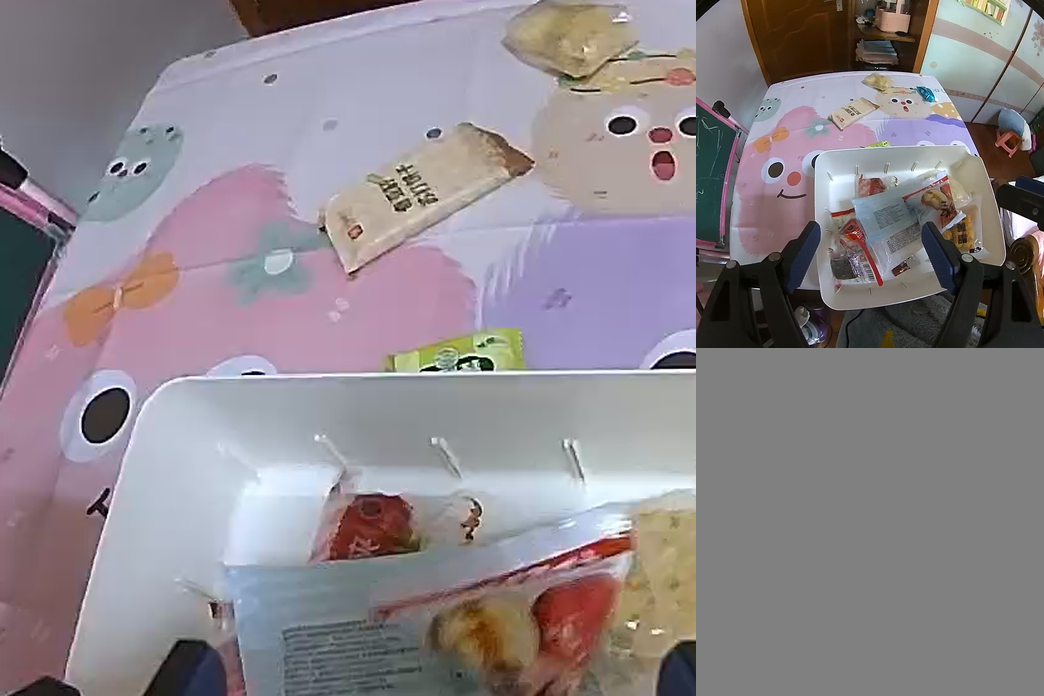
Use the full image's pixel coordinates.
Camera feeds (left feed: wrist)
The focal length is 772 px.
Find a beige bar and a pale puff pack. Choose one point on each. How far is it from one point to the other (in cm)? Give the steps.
Beige bar: pixel (427, 195), depth ≈ 44.9 cm
Pale puff pack: pixel (571, 36), depth ≈ 45.7 cm
Offset across the image ≈ 15.4 cm
Depth offset = 45.7 - 44.9 = 0.8 cm
Distance = √(offset across the image² + depth offset²) = √(15.4² + 0.8²) = 15.4 cm
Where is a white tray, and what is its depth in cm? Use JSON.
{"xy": [137, 464], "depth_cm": 33.5}
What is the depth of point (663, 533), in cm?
25.0
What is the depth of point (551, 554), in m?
0.257
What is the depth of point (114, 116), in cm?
129.9
